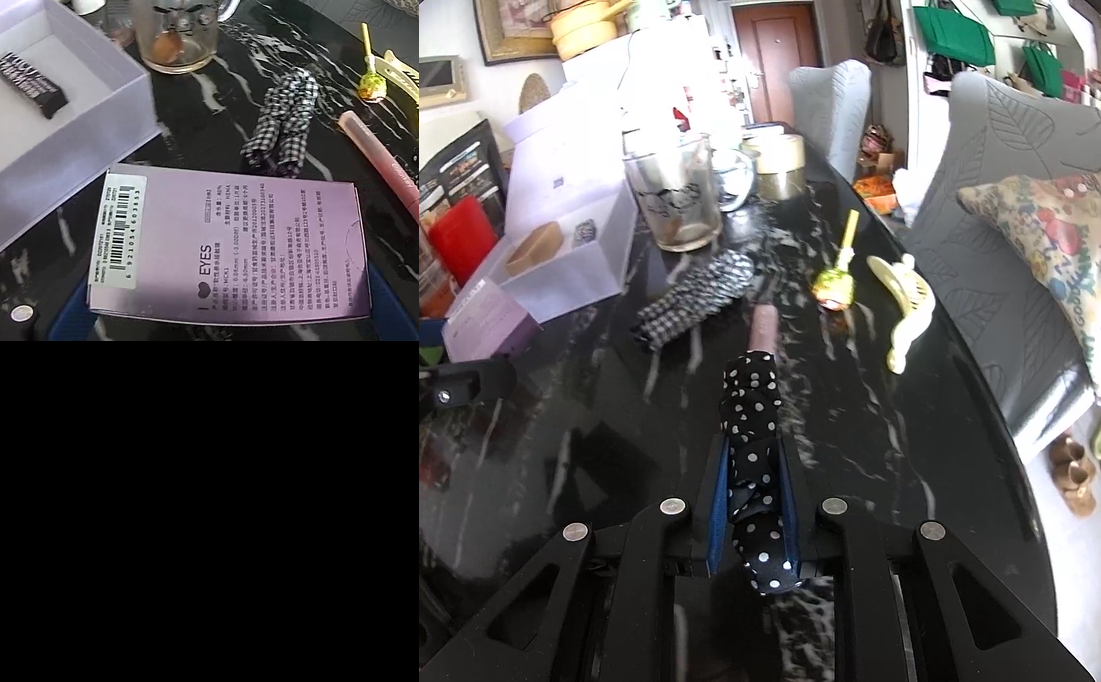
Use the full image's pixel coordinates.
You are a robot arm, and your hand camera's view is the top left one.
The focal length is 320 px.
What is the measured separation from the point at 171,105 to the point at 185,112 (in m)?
0.015

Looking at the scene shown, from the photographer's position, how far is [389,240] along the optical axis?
0.629 ft

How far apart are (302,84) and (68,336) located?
228 mm

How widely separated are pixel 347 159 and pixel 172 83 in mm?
163

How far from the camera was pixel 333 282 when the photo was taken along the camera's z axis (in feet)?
0.301

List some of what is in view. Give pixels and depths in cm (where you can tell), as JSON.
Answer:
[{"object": "white box", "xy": [36, 180], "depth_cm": 17.9}, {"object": "lollipop", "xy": [370, 84], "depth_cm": 24.8}, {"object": "black bar", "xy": [30, 84], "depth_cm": 24.7}, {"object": "checkered scrunchie", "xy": [282, 123], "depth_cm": 22.7}, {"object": "glass mug", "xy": [176, 8]}]

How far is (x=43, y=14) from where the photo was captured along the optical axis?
0.980ft

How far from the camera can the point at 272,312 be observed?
86 millimetres

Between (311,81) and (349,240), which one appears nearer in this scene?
(349,240)

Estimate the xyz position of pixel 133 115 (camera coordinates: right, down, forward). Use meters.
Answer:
(-0.052, -0.037, 0.211)

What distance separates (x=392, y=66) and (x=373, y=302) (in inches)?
10.57

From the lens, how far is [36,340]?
65 millimetres

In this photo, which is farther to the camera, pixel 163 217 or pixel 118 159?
pixel 118 159

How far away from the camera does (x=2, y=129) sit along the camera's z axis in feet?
0.798

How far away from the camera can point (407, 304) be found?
0.231 ft

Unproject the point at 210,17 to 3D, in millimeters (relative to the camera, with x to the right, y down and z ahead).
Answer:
(-1, -124, 240)

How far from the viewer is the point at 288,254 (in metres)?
0.096

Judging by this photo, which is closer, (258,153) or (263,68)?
(258,153)
